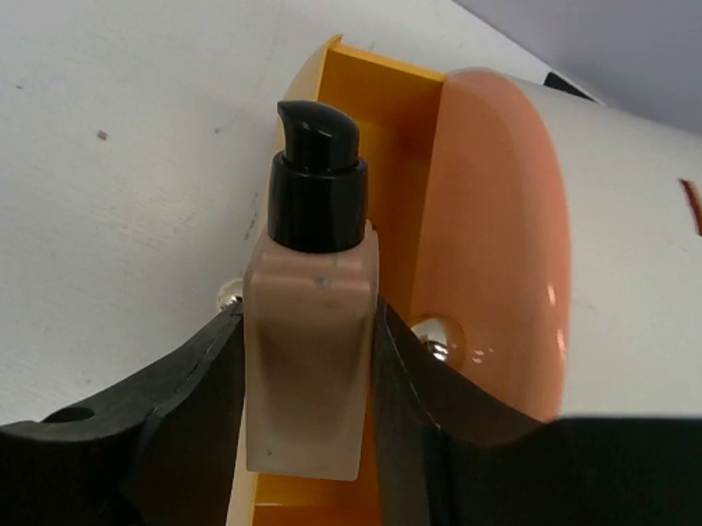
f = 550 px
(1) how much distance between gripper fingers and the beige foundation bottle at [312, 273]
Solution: 23 mm.
